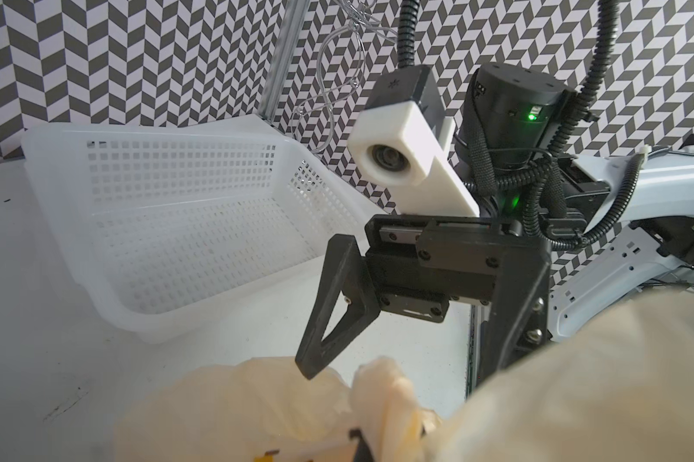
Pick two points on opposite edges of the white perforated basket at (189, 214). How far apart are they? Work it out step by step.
Actual size ≈ 35.5 cm
Opposite edges: (63, 253), (288, 138)
Size in the image = √((288 - 63)² + (253 - 138)²) = 253 px
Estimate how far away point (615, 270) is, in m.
0.38
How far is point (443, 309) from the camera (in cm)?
19.7
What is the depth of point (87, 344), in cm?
28.8
